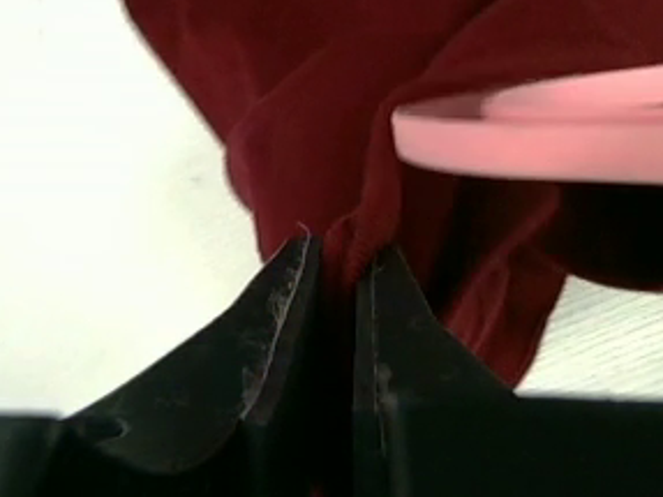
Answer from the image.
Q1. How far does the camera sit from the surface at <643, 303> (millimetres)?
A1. ~376mm

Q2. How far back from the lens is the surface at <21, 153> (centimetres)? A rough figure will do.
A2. ~41cm

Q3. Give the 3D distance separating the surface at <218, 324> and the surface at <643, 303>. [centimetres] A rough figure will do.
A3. ~31cm

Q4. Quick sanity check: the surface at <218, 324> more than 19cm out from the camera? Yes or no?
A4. no

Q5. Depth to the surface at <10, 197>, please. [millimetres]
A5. ~418mm

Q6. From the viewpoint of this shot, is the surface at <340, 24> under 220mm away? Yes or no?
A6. no

